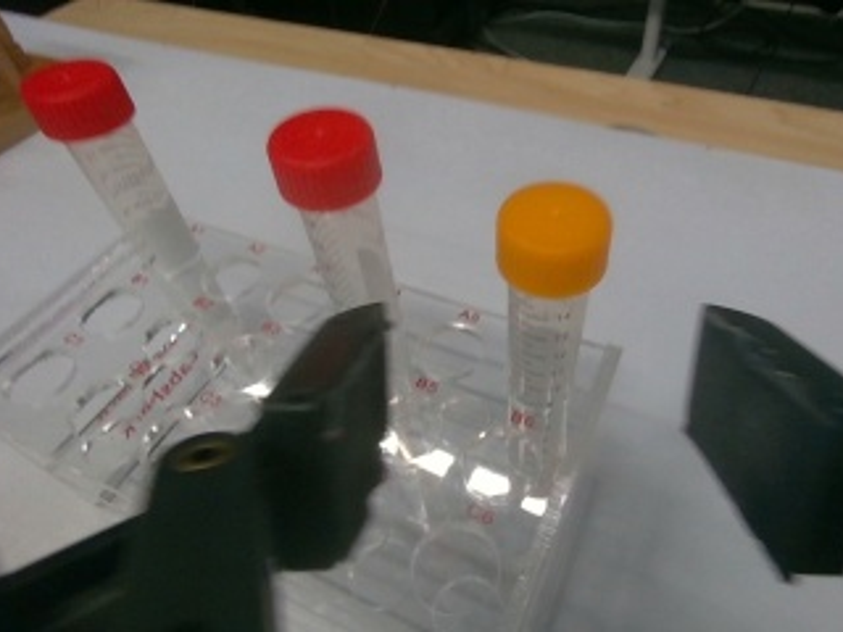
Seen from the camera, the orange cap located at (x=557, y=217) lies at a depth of 10.2 centimeters.
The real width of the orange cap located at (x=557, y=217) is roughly 2.0 centimeters.
